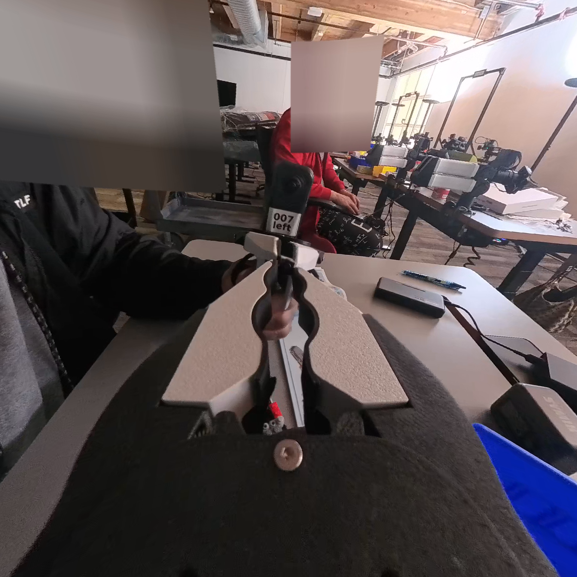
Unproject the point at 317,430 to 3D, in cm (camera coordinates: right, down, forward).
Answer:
(3.2, 15.7, 26.7)

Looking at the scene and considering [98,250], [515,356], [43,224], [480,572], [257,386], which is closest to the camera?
[480,572]

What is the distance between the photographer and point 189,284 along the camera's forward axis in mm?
334

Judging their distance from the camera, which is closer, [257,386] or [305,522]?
[305,522]

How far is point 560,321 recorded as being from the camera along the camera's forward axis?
123.7cm

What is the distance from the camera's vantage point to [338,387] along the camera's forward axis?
0.223 feet

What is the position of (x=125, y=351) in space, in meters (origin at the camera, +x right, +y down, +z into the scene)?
(-0.217, 0.084, 0.322)

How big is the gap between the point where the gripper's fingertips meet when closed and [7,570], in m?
0.287

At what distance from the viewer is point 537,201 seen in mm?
1186

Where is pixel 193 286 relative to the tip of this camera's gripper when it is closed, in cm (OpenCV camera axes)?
(-12.9, 1.2, 18.0)

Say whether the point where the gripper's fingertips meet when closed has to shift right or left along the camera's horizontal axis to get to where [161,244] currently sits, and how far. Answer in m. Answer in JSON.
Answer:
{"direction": "left", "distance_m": 0.195}

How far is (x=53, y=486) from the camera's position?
207 mm

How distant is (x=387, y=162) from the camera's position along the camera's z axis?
1.585 metres

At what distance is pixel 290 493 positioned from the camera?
0.045 metres

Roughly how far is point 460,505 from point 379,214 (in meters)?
2.747

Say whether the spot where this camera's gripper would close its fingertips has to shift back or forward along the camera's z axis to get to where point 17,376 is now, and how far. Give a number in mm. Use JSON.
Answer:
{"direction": "forward", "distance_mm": 88}

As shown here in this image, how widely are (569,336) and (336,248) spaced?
2.087 m

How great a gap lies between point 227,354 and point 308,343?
2.7 cm

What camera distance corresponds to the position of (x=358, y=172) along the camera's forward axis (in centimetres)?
240.2

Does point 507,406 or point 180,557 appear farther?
point 507,406

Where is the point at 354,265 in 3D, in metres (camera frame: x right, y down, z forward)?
(0.164, -0.056, 0.602)

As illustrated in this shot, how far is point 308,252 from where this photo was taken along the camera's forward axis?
0.186 metres

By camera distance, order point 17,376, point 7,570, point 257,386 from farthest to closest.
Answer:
point 17,376 > point 7,570 > point 257,386

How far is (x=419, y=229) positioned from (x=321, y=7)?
13.770 feet

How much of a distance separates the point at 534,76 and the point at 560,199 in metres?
4.110

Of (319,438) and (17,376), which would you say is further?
(17,376)

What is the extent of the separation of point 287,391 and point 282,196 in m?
0.237
